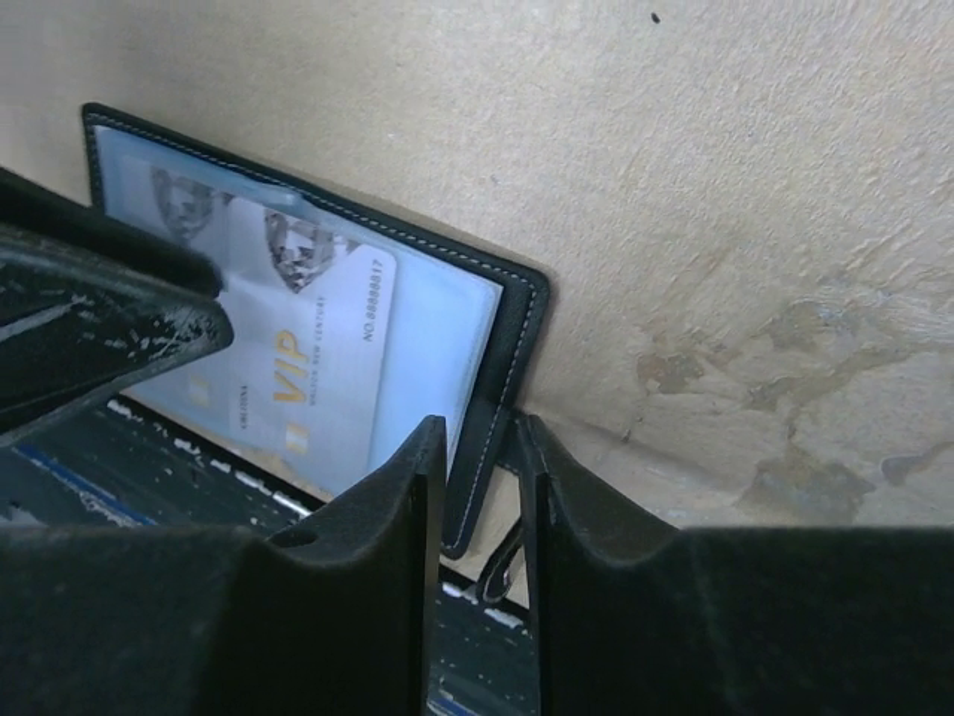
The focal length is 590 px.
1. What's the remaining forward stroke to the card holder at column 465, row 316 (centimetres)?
The axial distance from the jaws to the card holder at column 465, row 316 is 2.5 centimetres.
